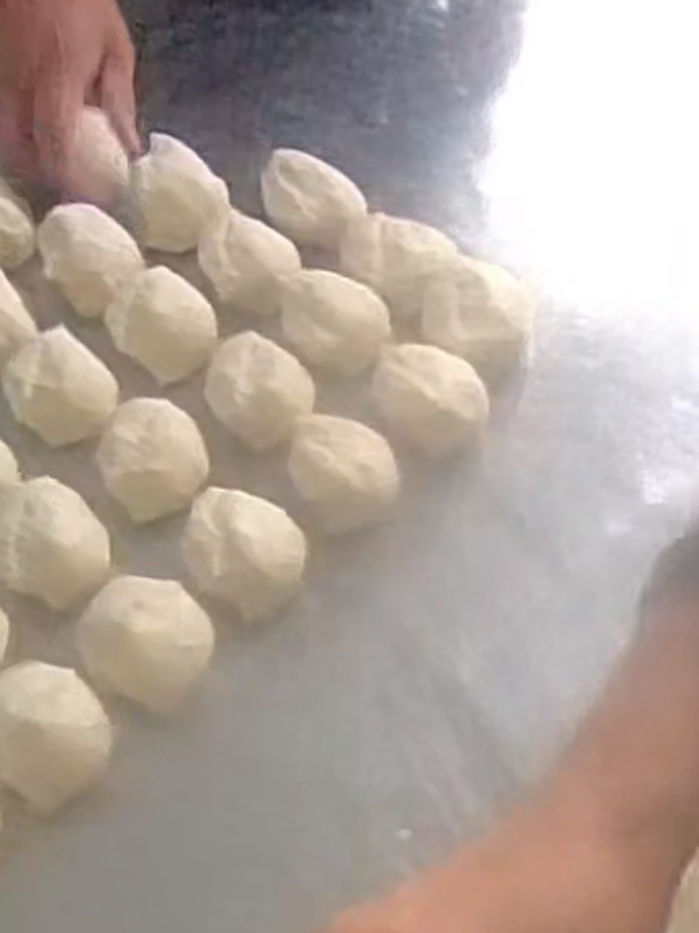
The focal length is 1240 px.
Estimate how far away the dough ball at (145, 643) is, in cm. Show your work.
Endpoints: (74, 642), (215, 642)
Physical size ≈ 5.7 cm
Size in the image = 215 - 74 = 141 px
Distance from the camera = focal length × physical size / size in the image = 1240 × 5.7 / 141 = 50.1 cm
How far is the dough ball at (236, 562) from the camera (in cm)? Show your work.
Endpoints: (244, 491), (245, 621)
Physical size ≈ 5.4 cm
Size in the image = √((245 - 244)² + (621 - 491)²) = 130 px
Distance from the camera = focal length × physical size / size in the image = 1240 × 5.4 / 130 = 51.5 cm
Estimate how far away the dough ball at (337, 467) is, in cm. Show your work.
Endpoints: (336, 416), (336, 534)
Physical size ≈ 5.2 cm
Size in the image = 534 - 416 = 118 px
Distance from the camera = focal length × physical size / size in the image = 1240 × 5.2 / 118 = 54.6 cm
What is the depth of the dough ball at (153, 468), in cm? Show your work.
Endpoints: (147, 397), (147, 523)
Physical size ≈ 5.6 cm
Size in the image = 523 - 397 = 126 px
Distance from the camera = focal length × physical size / size in the image = 1240 × 5.6 / 126 = 55.1 cm
